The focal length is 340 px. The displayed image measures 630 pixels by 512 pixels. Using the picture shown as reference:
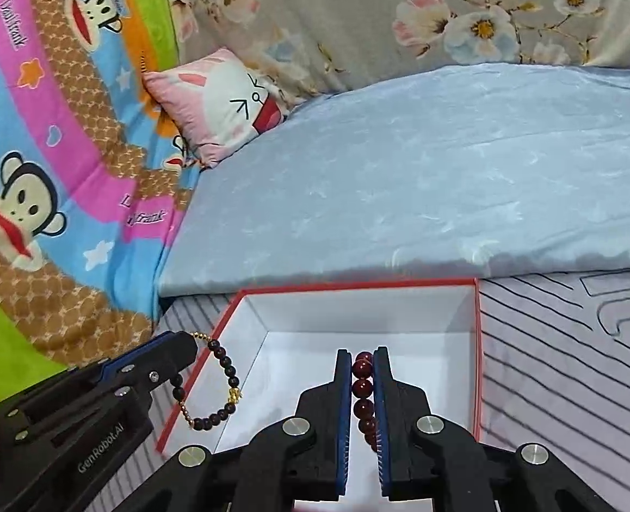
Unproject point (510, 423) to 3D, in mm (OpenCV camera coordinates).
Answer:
(139, 122, 194)

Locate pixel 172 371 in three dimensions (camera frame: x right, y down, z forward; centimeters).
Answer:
(-7.3, 5.6, 15.1)

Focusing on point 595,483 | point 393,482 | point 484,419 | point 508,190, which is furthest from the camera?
point 508,190

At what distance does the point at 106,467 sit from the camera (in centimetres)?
7.2

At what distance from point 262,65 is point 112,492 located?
1.14 m

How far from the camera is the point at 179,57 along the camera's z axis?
86.5 centimetres

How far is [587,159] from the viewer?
14.08 inches

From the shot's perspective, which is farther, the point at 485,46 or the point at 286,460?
the point at 485,46

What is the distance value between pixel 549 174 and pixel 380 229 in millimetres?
247

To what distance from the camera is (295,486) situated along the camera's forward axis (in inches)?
2.42

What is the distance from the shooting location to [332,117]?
33.66 inches

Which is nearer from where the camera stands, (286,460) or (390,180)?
(286,460)

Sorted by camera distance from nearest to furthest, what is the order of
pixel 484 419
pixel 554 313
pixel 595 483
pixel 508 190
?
pixel 595 483, pixel 484 419, pixel 554 313, pixel 508 190

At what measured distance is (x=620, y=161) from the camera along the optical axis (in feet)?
1.08

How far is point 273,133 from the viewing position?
910 millimetres

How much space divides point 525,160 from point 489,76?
1.697ft

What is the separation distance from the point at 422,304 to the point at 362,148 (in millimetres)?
408

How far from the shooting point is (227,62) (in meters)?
0.91

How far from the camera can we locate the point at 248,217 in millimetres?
530

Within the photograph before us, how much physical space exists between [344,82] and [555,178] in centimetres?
80.7

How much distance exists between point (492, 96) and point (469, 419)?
0.75 metres

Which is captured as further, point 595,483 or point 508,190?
point 508,190

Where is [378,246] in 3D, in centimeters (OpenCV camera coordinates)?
(6.8, -1.1, 36.2)
